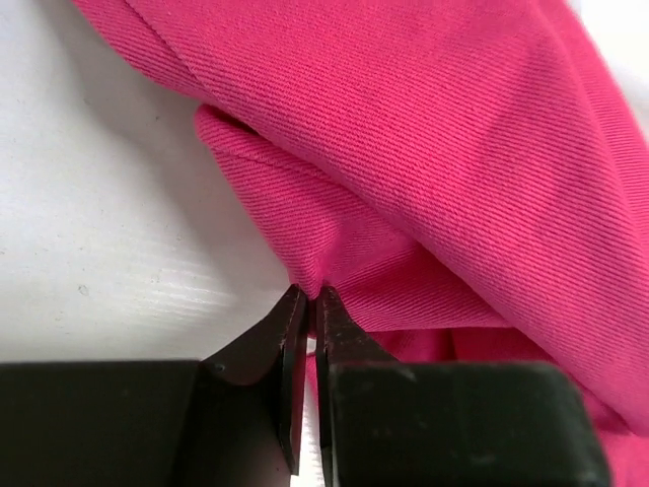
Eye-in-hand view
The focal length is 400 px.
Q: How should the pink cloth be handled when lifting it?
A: Grip an edge firmly and lift slowly.
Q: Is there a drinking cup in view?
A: No, there is no drinking cup in view.
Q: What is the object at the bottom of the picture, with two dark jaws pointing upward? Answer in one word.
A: Gripper
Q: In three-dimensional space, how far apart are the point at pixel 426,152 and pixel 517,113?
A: 1.2 inches
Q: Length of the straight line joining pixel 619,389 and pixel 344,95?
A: 5.0 inches
